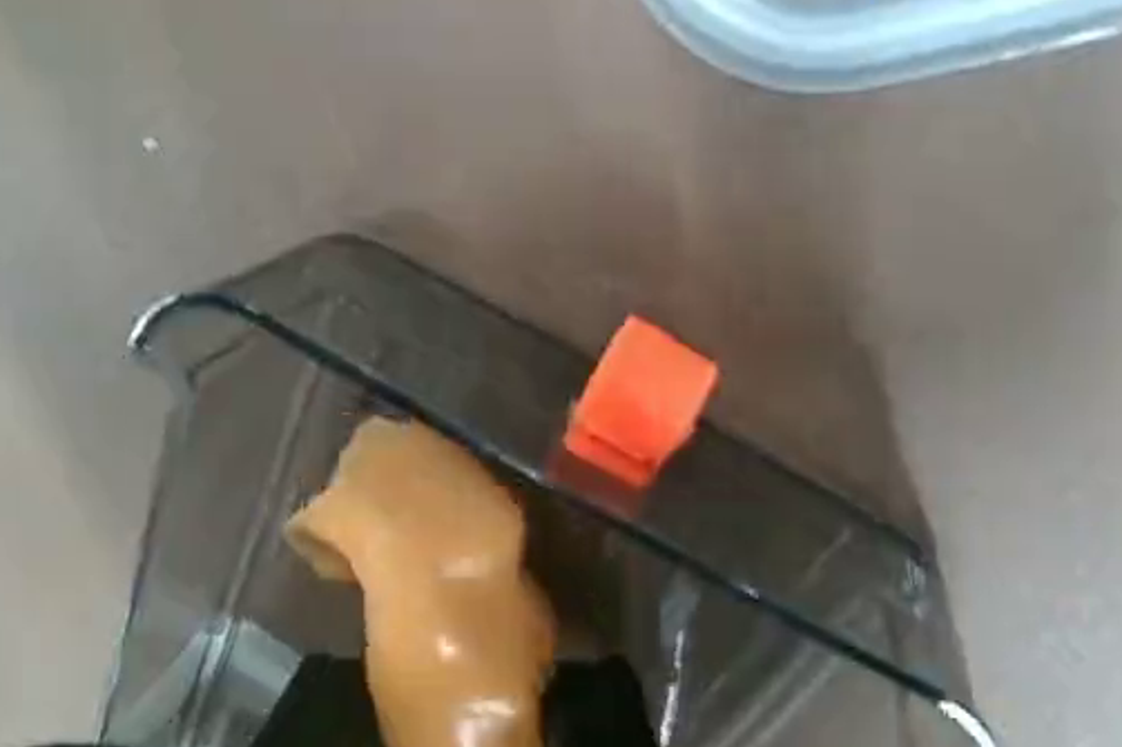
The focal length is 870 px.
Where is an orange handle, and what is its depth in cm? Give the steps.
Pixel: (641, 398)
Edge pixels: (601, 472), (679, 339)
Span in pixels = √((679 − 601)² + (472 − 339)²) = 154 px
Real span ≈ 2.2 cm
Distance = focal length × real span ÷ span in pixels = 870 × 2.2 ÷ 154 = 12.4 cm
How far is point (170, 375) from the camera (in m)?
0.18
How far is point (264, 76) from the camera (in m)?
0.14
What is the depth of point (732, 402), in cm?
14.3
